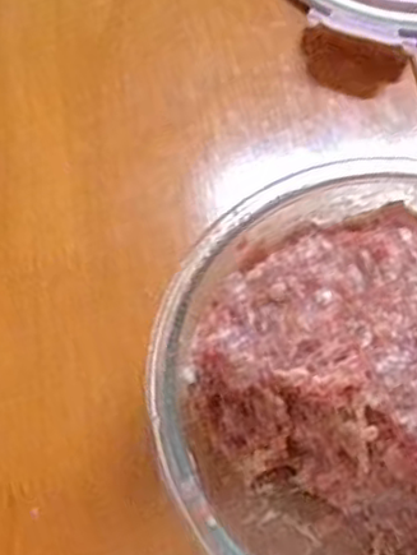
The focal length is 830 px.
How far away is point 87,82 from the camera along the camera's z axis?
387 millimetres

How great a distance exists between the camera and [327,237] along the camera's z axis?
302 mm

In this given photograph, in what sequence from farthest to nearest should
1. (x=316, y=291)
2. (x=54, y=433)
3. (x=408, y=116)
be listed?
(x=408, y=116), (x=54, y=433), (x=316, y=291)

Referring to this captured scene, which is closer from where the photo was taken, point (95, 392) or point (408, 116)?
point (95, 392)

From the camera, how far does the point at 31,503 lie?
11.98 inches

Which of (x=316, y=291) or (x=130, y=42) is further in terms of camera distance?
(x=130, y=42)

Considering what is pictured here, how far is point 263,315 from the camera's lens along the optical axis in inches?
11.14

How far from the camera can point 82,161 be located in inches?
14.46

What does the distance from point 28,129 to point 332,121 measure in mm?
138

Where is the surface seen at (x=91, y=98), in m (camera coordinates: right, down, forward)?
(-0.054, -0.082, 0.382)

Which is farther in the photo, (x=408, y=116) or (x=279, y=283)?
(x=408, y=116)

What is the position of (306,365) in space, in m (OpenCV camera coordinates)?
(0.032, 0.029, 0.271)

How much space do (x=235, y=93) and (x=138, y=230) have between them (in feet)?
0.278

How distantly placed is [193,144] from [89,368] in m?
0.113

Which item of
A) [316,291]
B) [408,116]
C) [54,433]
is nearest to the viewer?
[316,291]

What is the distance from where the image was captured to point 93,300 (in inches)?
13.32

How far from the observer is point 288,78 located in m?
0.394

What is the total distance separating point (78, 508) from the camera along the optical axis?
1.000 ft

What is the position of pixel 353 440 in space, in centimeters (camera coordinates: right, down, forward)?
(4.7, 5.3, 26.6)

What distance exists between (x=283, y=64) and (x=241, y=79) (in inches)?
0.90

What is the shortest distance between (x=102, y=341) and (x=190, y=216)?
67 mm

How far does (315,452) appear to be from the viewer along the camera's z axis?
0.929 feet

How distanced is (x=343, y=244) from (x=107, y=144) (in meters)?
0.128
